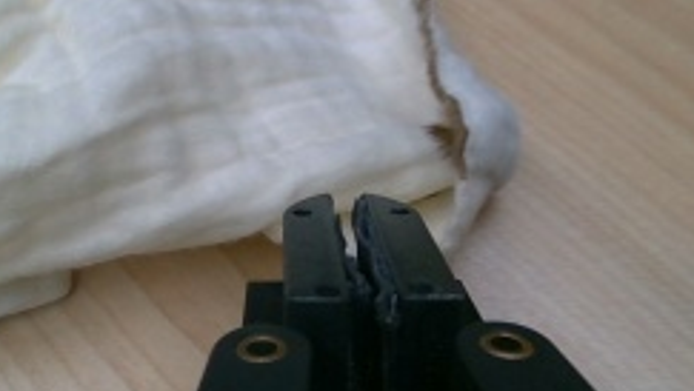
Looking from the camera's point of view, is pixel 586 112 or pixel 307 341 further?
pixel 586 112

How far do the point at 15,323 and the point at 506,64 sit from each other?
13.2 cm

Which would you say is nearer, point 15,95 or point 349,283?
point 349,283

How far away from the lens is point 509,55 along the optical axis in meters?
0.164

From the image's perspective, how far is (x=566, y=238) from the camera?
0.456ft

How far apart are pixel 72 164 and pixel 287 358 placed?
0.065 meters

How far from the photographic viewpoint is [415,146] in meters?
0.124

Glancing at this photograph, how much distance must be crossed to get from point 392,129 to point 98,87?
5.7cm

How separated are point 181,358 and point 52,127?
52mm

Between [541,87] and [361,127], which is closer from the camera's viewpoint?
[361,127]

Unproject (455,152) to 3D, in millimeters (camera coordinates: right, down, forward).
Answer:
(22, -9, 128)

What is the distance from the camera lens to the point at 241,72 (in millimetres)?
124

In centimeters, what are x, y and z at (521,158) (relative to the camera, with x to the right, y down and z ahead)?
(4.0, -0.9, 14.9)

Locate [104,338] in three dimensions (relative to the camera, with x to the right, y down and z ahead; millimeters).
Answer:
(-51, 30, 126)

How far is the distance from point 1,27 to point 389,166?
0.074 m

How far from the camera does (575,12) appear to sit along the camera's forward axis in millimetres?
171

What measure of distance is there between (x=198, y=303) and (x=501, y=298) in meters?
0.064

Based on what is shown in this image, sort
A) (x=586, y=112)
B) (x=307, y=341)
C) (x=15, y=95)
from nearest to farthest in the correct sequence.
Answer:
(x=307, y=341), (x=15, y=95), (x=586, y=112)

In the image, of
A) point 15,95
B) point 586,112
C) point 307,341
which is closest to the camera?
point 307,341

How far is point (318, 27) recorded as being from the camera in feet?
0.442

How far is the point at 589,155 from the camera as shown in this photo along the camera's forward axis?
0.491ft

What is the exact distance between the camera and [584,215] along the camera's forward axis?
142mm

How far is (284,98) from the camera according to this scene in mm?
113
